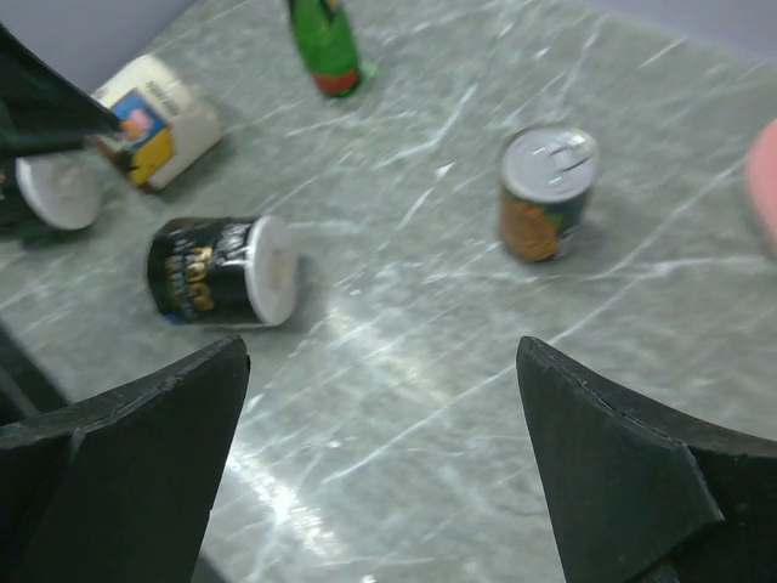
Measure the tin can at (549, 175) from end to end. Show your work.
Real span ≈ 11.6 cm
Edges: (549, 126), (549, 260)
Span in pixels = 260 - 126 = 134 px
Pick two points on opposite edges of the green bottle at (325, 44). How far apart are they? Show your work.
Real span ≈ 5.9 cm
Edges: (301, 53), (352, 36)
Span in pixels = √((352 - 301)² + (53 - 36)²) = 54 px
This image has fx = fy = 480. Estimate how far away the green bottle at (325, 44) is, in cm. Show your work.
Distance = focal length · real span / span in pixels = 480 · 5.9 / 54 = 52.4 cm
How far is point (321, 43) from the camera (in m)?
0.506
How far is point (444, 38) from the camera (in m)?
0.588
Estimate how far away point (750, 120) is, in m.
0.470
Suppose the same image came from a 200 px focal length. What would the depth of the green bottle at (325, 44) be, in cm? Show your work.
Distance = focal length · real span / span in pixels = 200 · 5.9 / 54 = 21.9 cm
